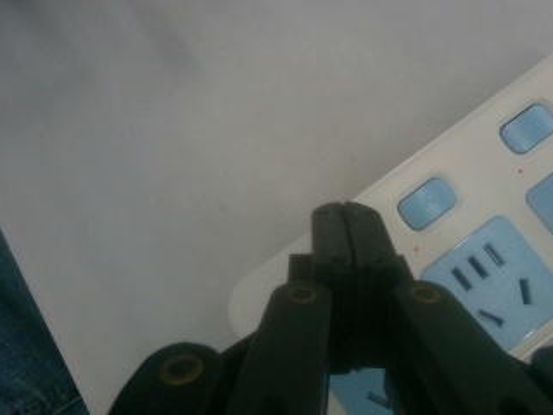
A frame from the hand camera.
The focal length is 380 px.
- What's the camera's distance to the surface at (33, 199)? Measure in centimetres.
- roughly 17.4 cm
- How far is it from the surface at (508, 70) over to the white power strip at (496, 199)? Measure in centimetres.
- roughly 6.9 cm
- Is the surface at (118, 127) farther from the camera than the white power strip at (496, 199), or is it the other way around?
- the surface at (118, 127)
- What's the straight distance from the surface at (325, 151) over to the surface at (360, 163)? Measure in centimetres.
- roughly 1.5 cm
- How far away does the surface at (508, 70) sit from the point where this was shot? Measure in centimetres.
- roughly 14.8 cm
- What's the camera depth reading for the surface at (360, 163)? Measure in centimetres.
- roughly 15.4 cm
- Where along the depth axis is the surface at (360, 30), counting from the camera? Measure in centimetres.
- roughly 16.0 cm
